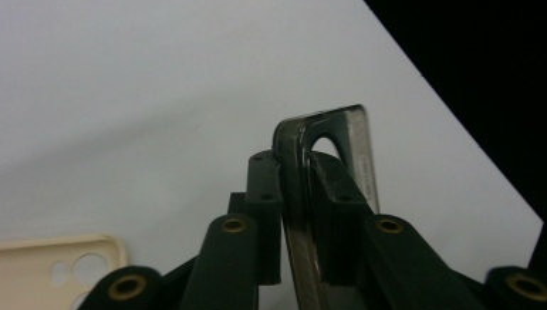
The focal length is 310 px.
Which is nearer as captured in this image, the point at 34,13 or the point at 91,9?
the point at 34,13

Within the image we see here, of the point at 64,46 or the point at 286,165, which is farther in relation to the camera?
the point at 64,46

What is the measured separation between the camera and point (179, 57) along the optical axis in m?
0.263

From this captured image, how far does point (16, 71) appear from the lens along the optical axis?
0.199 metres

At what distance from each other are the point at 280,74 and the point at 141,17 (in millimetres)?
135

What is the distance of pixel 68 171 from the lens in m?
0.190

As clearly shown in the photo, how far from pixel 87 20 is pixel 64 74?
0.055 m

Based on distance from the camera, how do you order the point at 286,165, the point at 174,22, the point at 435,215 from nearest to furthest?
the point at 286,165, the point at 174,22, the point at 435,215

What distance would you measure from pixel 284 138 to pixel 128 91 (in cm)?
17.1

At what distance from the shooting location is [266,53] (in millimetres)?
312

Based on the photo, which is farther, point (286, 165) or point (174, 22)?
point (174, 22)

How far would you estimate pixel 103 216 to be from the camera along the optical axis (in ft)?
0.618

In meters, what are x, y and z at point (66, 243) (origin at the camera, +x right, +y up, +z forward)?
(-0.119, -0.051, 0.173)

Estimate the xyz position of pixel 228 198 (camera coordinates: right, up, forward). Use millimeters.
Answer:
(-34, -33, 231)

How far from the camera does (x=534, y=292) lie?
0.057 metres

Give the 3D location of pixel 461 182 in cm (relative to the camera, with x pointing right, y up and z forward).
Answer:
(22.3, -3.3, 37.0)

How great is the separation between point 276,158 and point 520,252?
1.332 feet

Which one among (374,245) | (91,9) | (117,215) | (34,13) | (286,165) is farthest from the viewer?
(91,9)

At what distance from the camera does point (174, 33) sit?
0.887 ft

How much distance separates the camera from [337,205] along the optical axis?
77 mm

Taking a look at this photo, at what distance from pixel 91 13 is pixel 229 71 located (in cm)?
11.8

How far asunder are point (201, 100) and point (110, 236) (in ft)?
0.413

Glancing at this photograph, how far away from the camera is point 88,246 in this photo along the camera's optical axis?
0.585 ft
